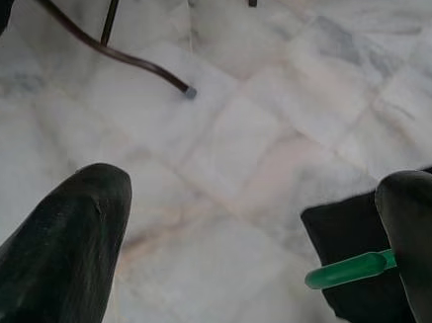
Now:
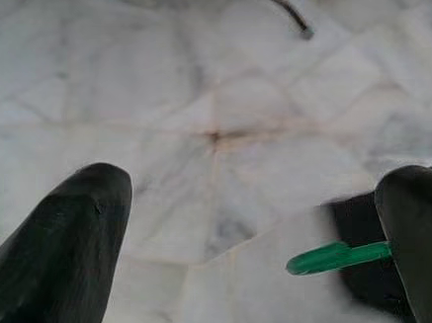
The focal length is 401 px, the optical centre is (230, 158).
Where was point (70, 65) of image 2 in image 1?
out of view
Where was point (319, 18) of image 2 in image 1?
[200, 68]
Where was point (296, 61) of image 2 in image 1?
[184, 130]
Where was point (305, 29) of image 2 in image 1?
[186, 88]
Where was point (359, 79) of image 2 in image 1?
[257, 136]
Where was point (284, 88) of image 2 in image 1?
[176, 167]
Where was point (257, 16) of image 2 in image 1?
[129, 81]
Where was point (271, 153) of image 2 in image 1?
[177, 255]
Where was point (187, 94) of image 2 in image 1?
hidden
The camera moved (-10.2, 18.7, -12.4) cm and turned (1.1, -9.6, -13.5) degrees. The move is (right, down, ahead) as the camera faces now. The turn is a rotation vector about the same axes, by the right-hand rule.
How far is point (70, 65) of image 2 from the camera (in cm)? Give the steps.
Same point in image 1: out of view, so can't triangulate
Depth by eye ≈ 96.1 cm
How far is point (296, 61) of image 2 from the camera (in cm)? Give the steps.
Same point in image 1: (184, 130)
Lens distortion: small
Without the rotation = (184, 130) rotated by (-1.1, 9.6, 13.5) degrees = (258, 136)
Parallax in y = 136 - 61 = 75 px
Pixels from centre = 136 - 158 = -22 px
Depth = (focal length × move down - pixels from centre × move ahead) / parallax = (401 × 18.7 - (-22) × (-12.4)) / 75 = (7498.7 - 272.8) / 75 = 7225.9 / 75 = 96.3 cm
